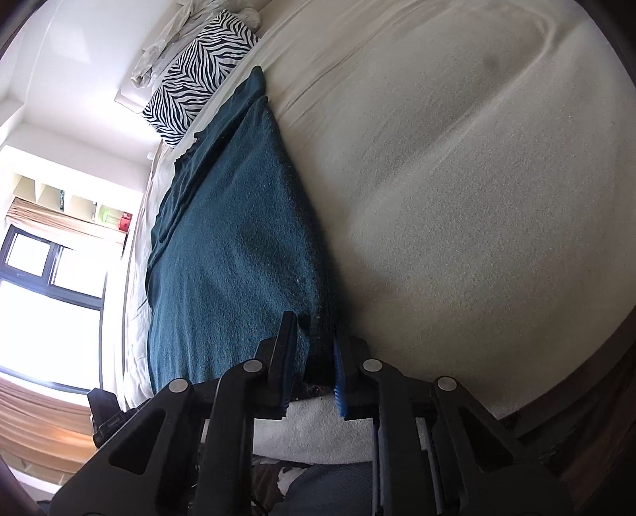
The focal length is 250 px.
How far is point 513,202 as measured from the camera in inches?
3.06

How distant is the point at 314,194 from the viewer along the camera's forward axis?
0.17 metres

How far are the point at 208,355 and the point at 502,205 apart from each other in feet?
0.75

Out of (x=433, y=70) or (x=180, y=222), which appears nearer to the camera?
(x=433, y=70)

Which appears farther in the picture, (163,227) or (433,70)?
(163,227)

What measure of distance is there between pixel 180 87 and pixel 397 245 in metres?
1.05

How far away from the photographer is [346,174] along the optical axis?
0.15m

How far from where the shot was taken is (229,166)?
0.28m

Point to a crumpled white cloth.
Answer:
(167, 43)

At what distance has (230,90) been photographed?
18.47 inches

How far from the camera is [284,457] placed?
0.12 meters

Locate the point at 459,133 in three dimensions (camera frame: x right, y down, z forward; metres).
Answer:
(0.080, -0.065, 0.102)

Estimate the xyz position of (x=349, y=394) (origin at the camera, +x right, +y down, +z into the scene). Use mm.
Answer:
(12, 44, 66)

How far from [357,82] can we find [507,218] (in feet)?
0.53

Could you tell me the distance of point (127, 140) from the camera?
5.637 feet

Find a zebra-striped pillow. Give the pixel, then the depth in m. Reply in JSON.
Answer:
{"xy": [198, 75], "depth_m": 0.680}

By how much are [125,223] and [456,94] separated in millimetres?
2922

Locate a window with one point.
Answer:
[43, 301]

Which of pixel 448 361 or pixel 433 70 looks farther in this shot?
pixel 433 70

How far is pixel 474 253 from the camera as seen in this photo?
0.09 meters
